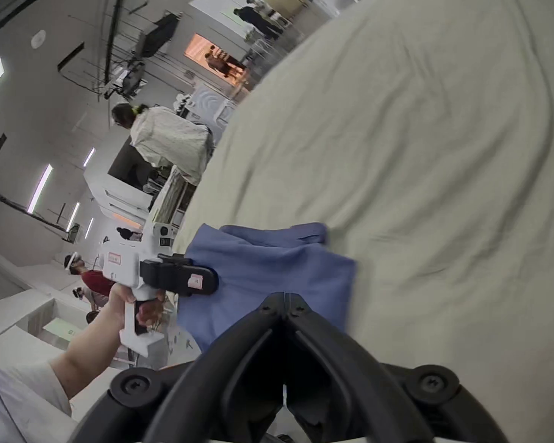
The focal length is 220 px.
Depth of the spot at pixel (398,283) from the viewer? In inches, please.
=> Roughly 6.5 inches.
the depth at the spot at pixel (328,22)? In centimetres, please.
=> Depth: 61.4 centimetres.
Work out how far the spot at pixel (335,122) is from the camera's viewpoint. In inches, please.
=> The spot at pixel (335,122) sits about 12.6 inches away.
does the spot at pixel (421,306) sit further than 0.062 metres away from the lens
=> yes
